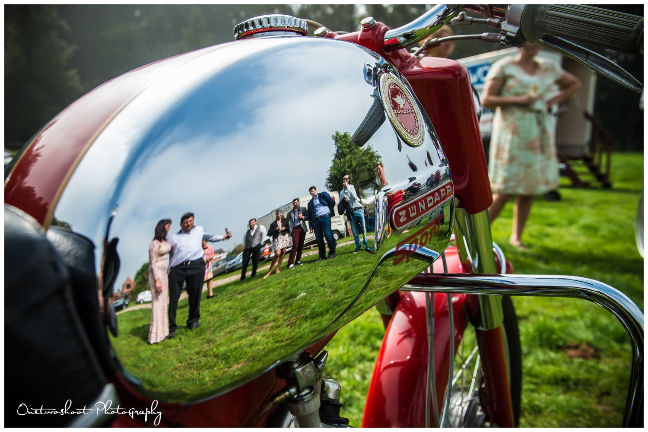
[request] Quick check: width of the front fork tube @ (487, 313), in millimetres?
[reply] 36 mm.
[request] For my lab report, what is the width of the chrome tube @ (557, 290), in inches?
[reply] 1 in.
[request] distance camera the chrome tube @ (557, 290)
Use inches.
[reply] 23 in.
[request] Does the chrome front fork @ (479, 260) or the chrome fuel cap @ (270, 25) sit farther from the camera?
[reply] The chrome front fork.
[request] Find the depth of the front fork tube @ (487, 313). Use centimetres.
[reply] 82 cm.
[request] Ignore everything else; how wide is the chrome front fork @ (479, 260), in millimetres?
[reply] 52 mm.
